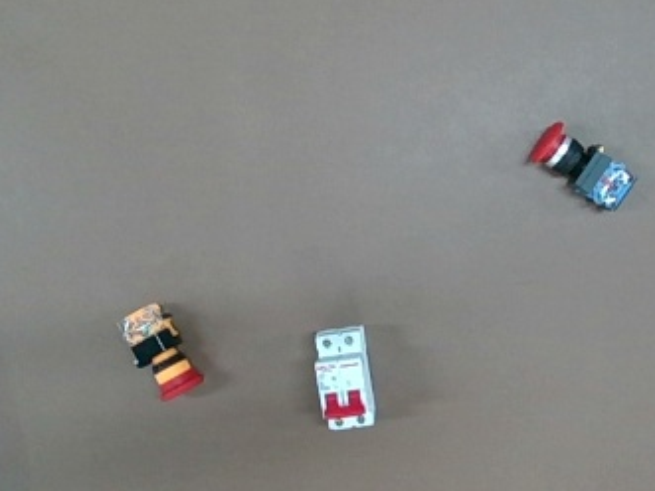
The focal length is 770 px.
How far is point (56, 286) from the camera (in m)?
0.641
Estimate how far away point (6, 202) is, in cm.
63.5
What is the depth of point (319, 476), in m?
0.654
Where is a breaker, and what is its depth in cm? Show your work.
Position in the image: (343, 381)
Opposite edges: (337, 329), (349, 428)
Apparent size = √((349 - 337)² + (428 - 329)²) = 100 px
True size ≈ 7.7 cm
Distance from the camera = focal length × true size / apparent size = 770 × 7.7 / 100 = 59.3 cm
